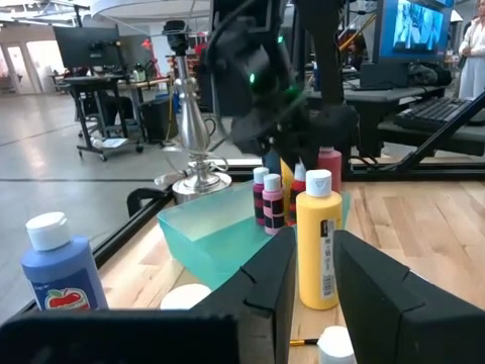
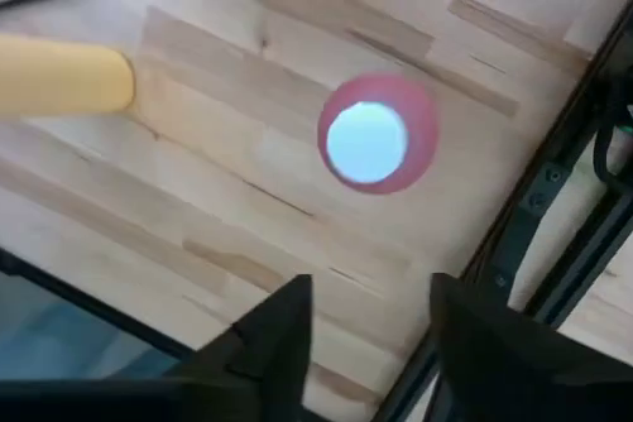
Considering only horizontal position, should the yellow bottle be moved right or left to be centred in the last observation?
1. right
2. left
1

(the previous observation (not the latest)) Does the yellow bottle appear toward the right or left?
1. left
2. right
2

